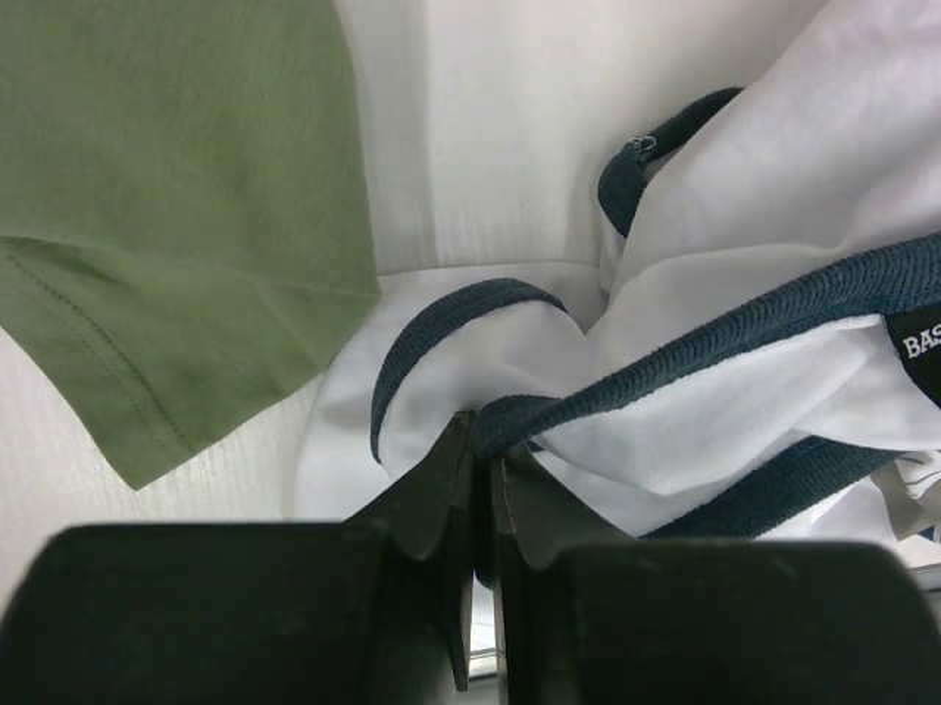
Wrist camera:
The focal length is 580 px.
Q: so is the fabric near column 187, row 265 left of the tool tip or what
A: yes
Q: What's the approach distance from the fingertips to the navy-trimmed strap near column 478, row 300? Give it in centimeters. Roughly is fine.
A: The navy-trimmed strap near column 478, row 300 is 3 cm ahead.
Q: With 4.4 cm more along my pointing direction, would I still be short of the fabric near column 187, row 265?
A: no
